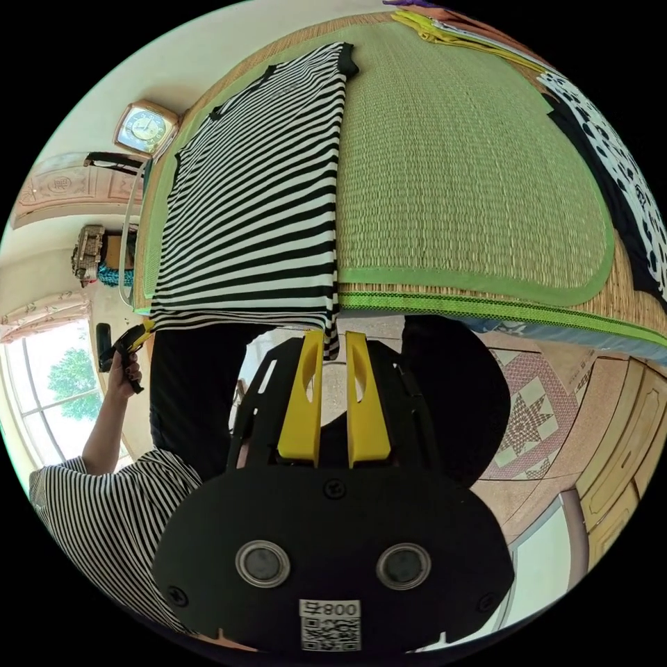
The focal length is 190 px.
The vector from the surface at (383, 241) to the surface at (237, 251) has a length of 18.8 cm.
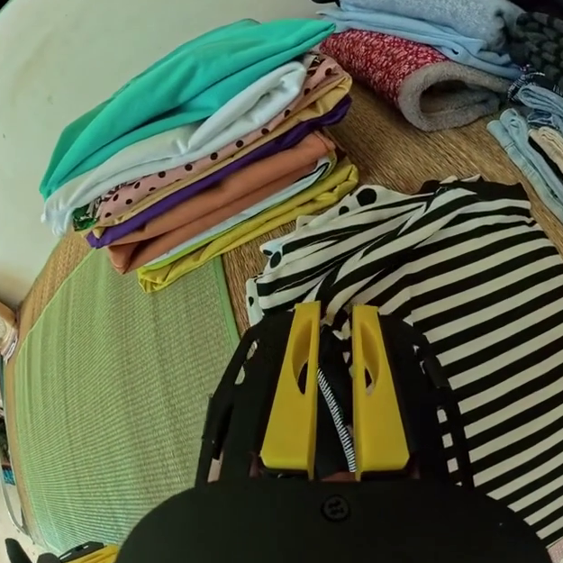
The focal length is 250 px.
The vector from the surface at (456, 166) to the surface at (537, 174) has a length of 10.9 cm.
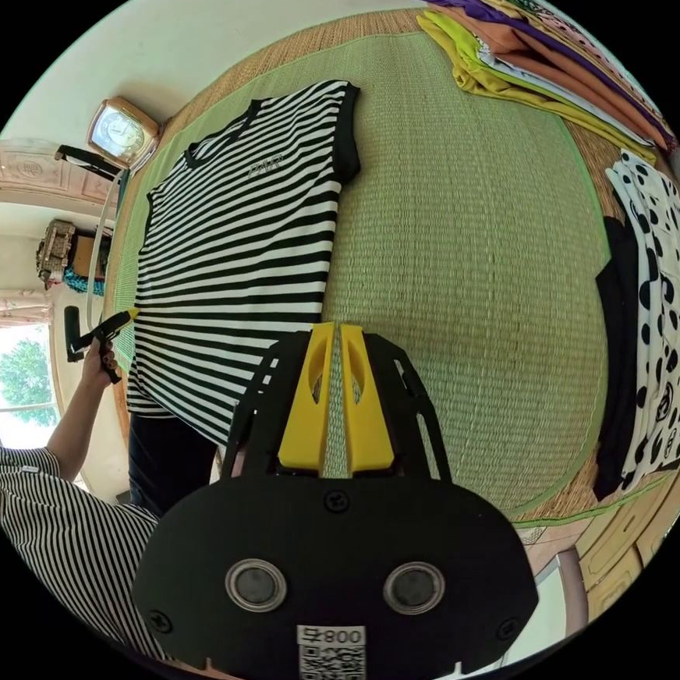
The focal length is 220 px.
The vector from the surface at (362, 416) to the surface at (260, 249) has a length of 23.0 cm.
